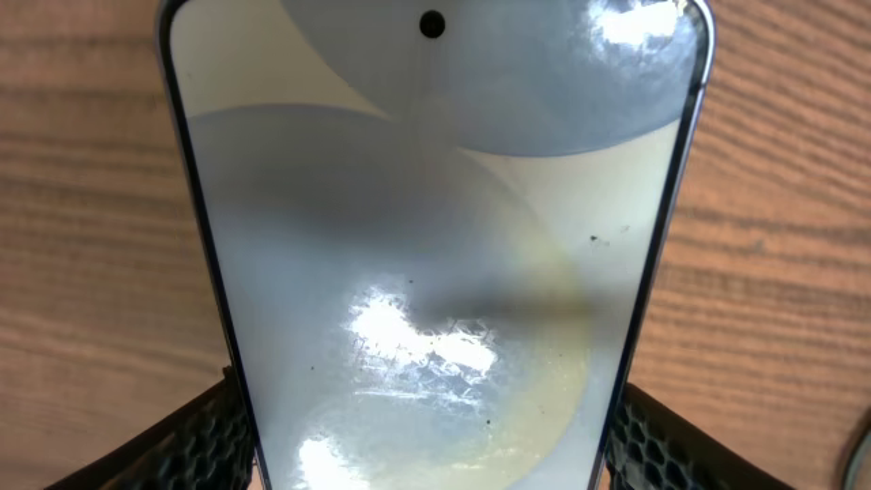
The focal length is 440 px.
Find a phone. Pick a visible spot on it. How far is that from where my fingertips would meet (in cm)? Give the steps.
Where the fingertips would meet: pixel (432, 402), depth ≈ 9.5 cm
Phone: pixel (433, 142), depth ≈ 6.4 cm
Forward = object depth - fingertip depth = 6.4 - 9.5 = -3.1 cm
Right of the fingertips ≈ 0.0 cm
Down from the fingertips ≈ -4.9 cm
Total distance = sqrt(forward^2 + right^2 + down^2) = sqrt((-3.1)^2 + 0.0^2 + (-4.9)^2) = 5.8 cm
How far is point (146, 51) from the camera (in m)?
0.115
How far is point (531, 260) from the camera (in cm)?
7.2
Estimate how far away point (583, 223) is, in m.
0.069
